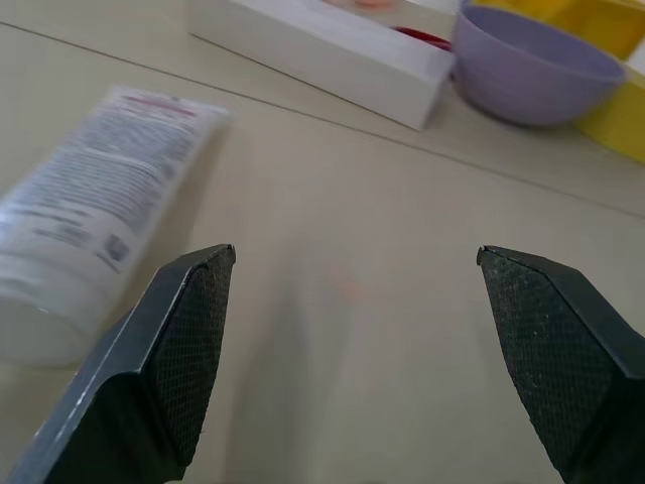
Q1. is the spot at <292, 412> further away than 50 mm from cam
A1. yes

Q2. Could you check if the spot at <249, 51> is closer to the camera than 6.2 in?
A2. no

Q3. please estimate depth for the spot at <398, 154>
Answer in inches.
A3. Roughly 9.9 in from the viewpoint.

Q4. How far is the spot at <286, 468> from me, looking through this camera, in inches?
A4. Roughly 4.1 in from the viewpoint.

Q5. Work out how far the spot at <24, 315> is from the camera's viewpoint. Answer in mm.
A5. Around 110 mm.

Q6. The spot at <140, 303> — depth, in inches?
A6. About 2.6 in from the camera.

